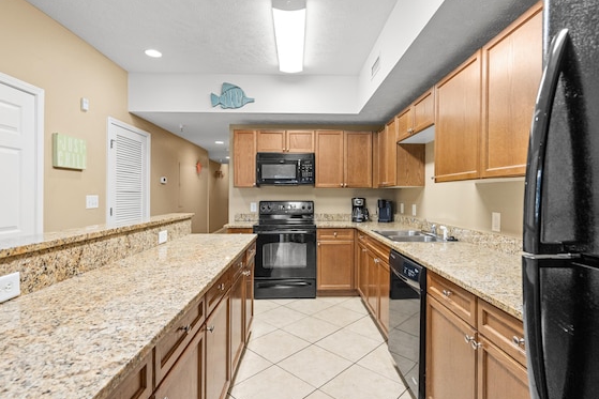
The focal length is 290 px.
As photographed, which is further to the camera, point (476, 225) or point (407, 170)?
point (407, 170)

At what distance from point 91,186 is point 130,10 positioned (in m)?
1.72

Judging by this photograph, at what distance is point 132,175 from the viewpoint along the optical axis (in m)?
3.75

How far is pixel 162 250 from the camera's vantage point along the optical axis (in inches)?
71.6

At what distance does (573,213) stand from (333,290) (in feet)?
10.8

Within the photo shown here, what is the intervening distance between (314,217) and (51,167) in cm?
294

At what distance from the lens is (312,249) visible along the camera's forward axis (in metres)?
3.53

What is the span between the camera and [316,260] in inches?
140

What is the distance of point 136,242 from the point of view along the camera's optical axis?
1.73 m

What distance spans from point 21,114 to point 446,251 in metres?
3.26

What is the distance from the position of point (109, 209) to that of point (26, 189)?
99 centimetres

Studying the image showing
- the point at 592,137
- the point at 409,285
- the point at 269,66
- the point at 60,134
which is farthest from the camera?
the point at 269,66

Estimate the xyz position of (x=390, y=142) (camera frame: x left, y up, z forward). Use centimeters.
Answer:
(-106, 66, 329)

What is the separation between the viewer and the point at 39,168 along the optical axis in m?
2.41

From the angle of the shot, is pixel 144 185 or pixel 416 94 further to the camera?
pixel 144 185

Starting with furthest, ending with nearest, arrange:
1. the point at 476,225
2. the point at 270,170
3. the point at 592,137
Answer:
the point at 270,170 > the point at 476,225 > the point at 592,137

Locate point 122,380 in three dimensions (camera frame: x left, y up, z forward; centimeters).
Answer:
(37, -38, 62)

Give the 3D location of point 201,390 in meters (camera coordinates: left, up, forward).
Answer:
(0.41, -0.81, 1.25)

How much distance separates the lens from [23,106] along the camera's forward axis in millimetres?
2273

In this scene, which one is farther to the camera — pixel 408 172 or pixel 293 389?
pixel 408 172

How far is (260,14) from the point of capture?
2.29m

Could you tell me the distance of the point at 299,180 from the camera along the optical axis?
383 centimetres

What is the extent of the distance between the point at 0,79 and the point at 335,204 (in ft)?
11.6
